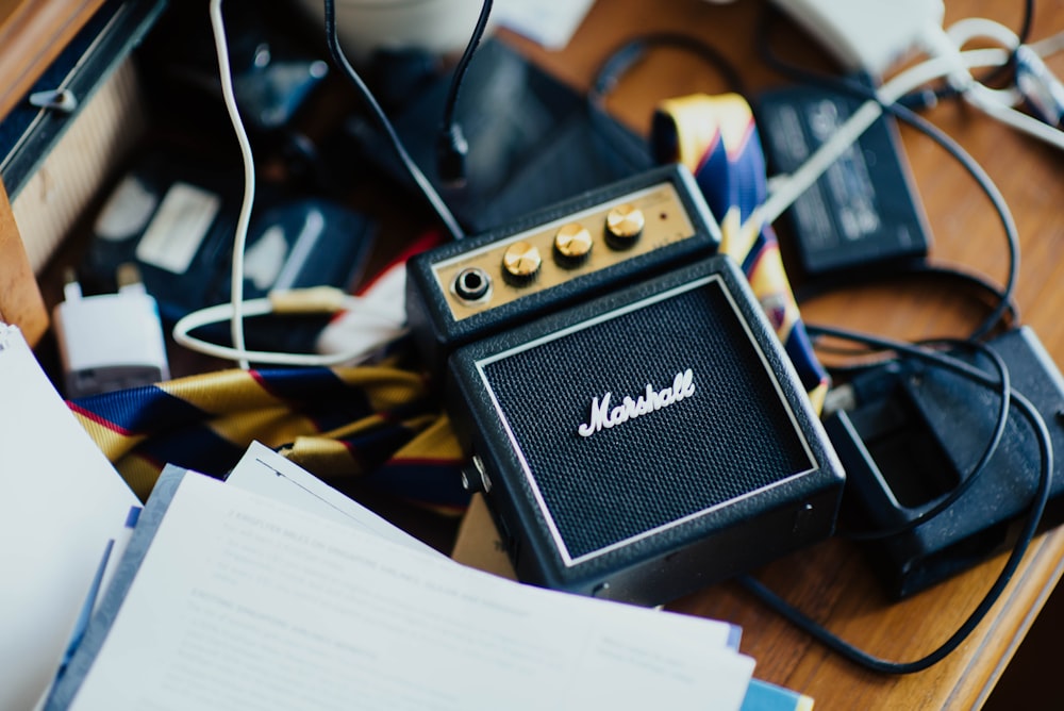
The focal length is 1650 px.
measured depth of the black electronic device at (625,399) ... 532 millimeters
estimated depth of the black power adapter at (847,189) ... 640 millimeters
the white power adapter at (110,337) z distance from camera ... 571 millimeters
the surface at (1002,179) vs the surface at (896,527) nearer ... the surface at (896,527)
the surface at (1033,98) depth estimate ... 663 millimeters
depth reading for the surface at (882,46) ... 659 millimeters
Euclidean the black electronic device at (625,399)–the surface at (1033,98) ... 246 millimeters
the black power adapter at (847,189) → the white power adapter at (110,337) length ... 284 millimeters
